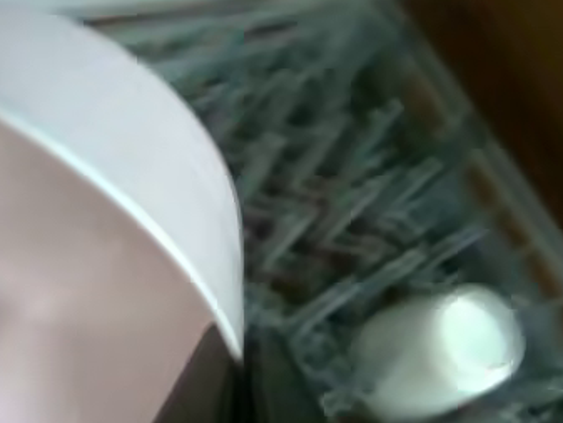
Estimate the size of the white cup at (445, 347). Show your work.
True size ≈ 12.1 cm
Opposite edges: (350, 392), (515, 315)
Apparent size = √((515 − 350)² + (392 − 315)²) = 182 px
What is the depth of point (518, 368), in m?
0.413
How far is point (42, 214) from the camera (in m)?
0.137
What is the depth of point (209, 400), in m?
0.065
